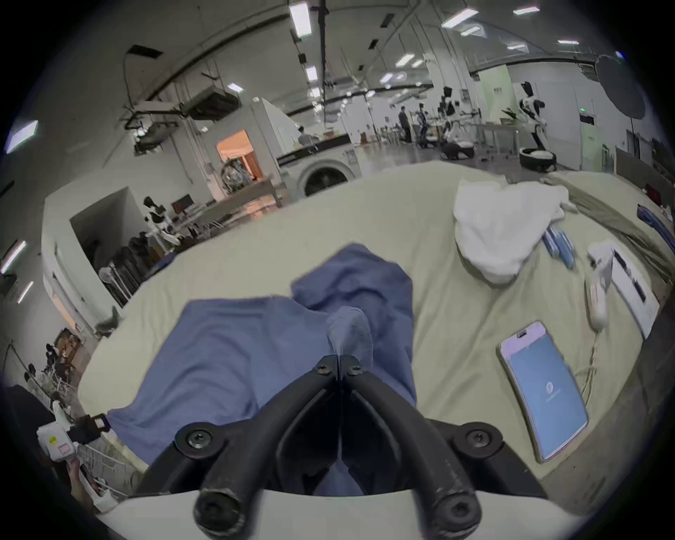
**Which one is deeper in the image, the point at (364, 230) or the point at (451, 391)?**
point at (364, 230)

**How far is the point at (455, 156) from me, looking through this camera? I need it in m. No need to be exact. Digits only.**
3.06

**Need the closer of the point at (372, 319) and the point at (329, 296) to the camera.**
point at (372, 319)

**How much larger is the depth of the point at (506, 231) than that of the point at (494, 308)? I need it in m. No need to be exact. Digits only.**
0.06

**How far is the point at (494, 308) to the point at (506, 231)? I need it in m. No need to be exact. Digits only.**
0.16

